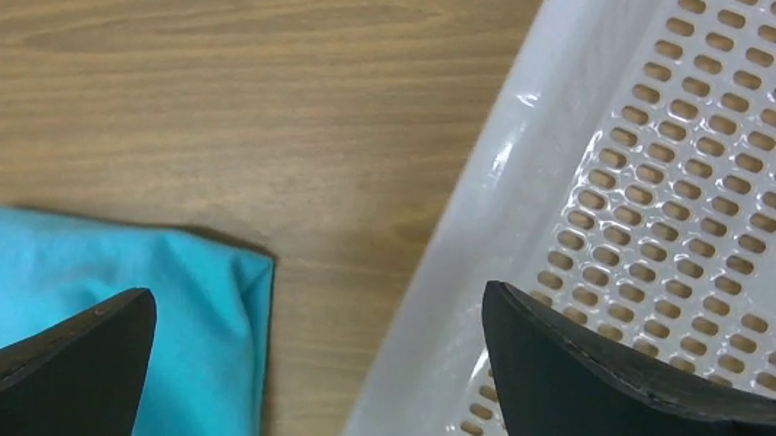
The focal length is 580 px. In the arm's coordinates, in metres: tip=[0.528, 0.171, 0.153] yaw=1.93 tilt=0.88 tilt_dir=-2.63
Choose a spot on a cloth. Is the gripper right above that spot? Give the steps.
Cloth: at (38, 266)
Going straight down, the gripper lands at: (374, 265)
Gap right in the picture: about -0.147 m
Gap up in the picture: about 0.002 m
Picture right, in the arm's axes = (cos(yaw), sin(yaw)) = (cos(1.93), sin(1.93)) = (-0.352, 0.936)
Picture up, in the arm's axes = (-sin(yaw), cos(yaw)) = (-0.936, -0.352)
Move = gap right * picture right + gap up * picture up = -0.147 * (-0.352, 0.936) + 0.002 * (-0.936, -0.352) = (0.050, -0.138) m
Target = tip + move = (0.528, 0.171) + (0.050, -0.138) = (0.578, 0.033) m
Length of the move = sqrt(0.050^2 + (-0.138)^2) = 0.147 m
Lined up (within 0.02 m)? 0.147 >= 0.02, so no
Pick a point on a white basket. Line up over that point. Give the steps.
White basket: at (627, 189)
Going straight down, the gripper lands at: (374, 265)
Gap right in the picture: about 0.110 m
Gap up in the picture: about 0.034 m
Picture right, in the arm's axes = (cos(yaw), sin(yaw)) = (cos(1.93), sin(1.93)) = (-0.352, 0.936)
Picture up, in the arm's axes = (-sin(yaw), cos(yaw)) = (-0.936, -0.352)
Move = gap right * picture right + gap up * picture up = 0.110 * (-0.352, 0.936) + 0.034 * (-0.936, -0.352) = (-0.071, 0.091) m
Target = tip + move = (0.528, 0.171) + (-0.071, 0.091) = (0.457, 0.262) m
Length of the move = sqrt((-0.071)^2 + 0.091^2) = 0.115 m
Lined up already (within 0.02 m)? 0.115 >= 0.02, so no
